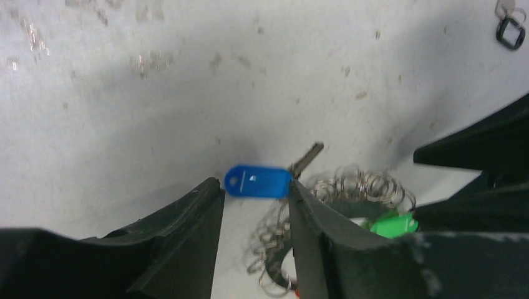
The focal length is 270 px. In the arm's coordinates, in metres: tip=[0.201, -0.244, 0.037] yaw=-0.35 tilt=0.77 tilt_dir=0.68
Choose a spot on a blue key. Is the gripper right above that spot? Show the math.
Blue key: at (259, 182)
Spot straight below the gripper: (237, 170)
Offset right in the image ~ 0.015 m
Offset up in the image ~ -0.008 m
Image right, in the arm's axes = (cos(yaw), sin(yaw)) = (cos(-0.35), sin(-0.35)) = (0.939, -0.343)
Image up, in the arm's axes = (-sin(yaw), cos(yaw)) = (0.343, 0.939)
Move = offset right * image right + offset up * image up = 0.015 * (0.939, -0.343) + (-0.008) * (0.343, 0.939) = (0.011, -0.013) m
New position = tip + move = (0.201, -0.244) + (0.011, -0.013) = (0.212, -0.257) m
Distance to move = sqrt(0.011**2 + (-0.013)**2) = 0.017 m
Lined up (within 0.02 m)? 0.017 < 0.02, so yes
